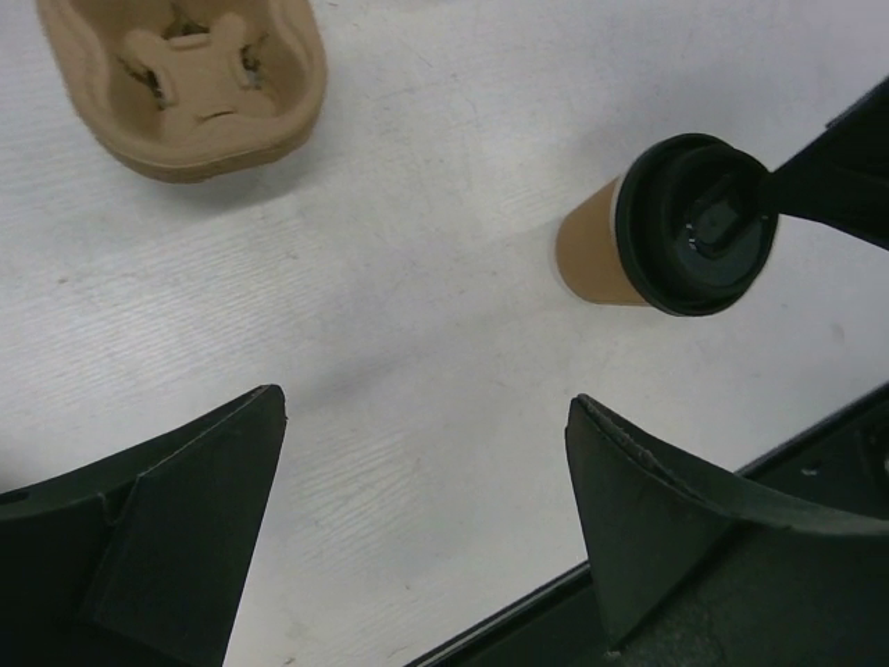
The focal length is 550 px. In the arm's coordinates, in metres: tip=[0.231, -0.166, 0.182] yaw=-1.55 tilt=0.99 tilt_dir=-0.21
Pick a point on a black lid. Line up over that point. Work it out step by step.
Black lid: at (692, 235)
Where the gripper would land: (339, 386)
Offset right in the picture ≈ 0.145 m
Offset up in the picture ≈ 0.072 m
Picture right, in the arm's axes = (cos(yaw), sin(yaw)) = (cos(-1.55), sin(-1.55)) = (0.021, -1.000)
Picture up, in the arm's axes = (-sin(yaw), cos(yaw)) = (1.000, 0.021)
Move = offset right × picture right + offset up × picture up = 0.145 × (0.021, -1.000) + 0.072 × (1.000, 0.021) = (0.075, -0.143) m
Target = tip + move = (0.231, -0.166) + (0.075, -0.143) = (0.306, -0.309) m
Length of the move = √(0.075² + (-0.143)²) = 0.161 m
Lined up before moving (within 0.02 m)? 0.161 ≥ 0.02, so no
